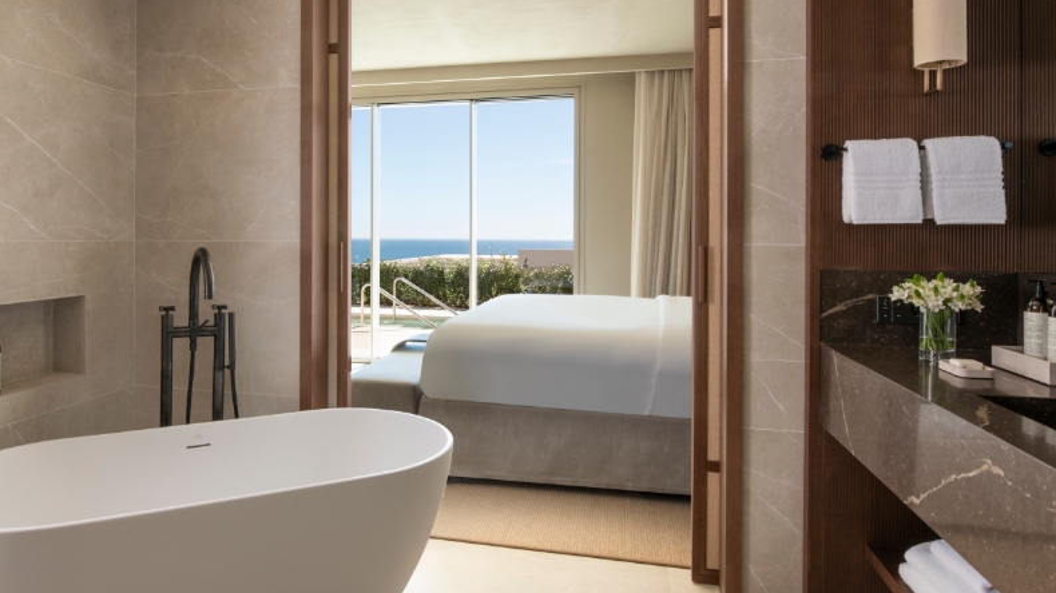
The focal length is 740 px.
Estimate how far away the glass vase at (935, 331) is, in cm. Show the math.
Edge pixels: (934, 310), (934, 360)
Real size ~ 12.9 cm
Size in the image = 360 - 310 = 50 px
Depth = focal length * real size / size in the image = 740 * 12.9 / 50 = 190.9 cm
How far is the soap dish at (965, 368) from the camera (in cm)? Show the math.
Edge pixels: (938, 366), (992, 371)
Real size ~ 12.6 cm
Size in the image = sqrt((992 - 938)**2 + (371 - 366)**2) = 54 px
Depth = focal length * real size / size in the image = 740 * 12.6 / 54 = 172.7 cm
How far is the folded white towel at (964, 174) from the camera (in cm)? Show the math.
Edge pixels: (964, 136), (964, 223)
Real size ~ 23.7 cm
Size in the image = 223 - 136 = 87 px
Depth = focal length * real size / size in the image = 740 * 23.7 / 87 = 201.6 cm
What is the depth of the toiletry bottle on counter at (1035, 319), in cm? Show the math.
Edge pixels: (1038, 280), (1035, 356)
Real size ~ 17.6 cm
Size in the image = sqrt((1038 - 1035)**2 + (356 - 280)**2) = 76 px
Depth = focal length * real size / size in the image = 740 * 17.6 / 76 = 171.4 cm
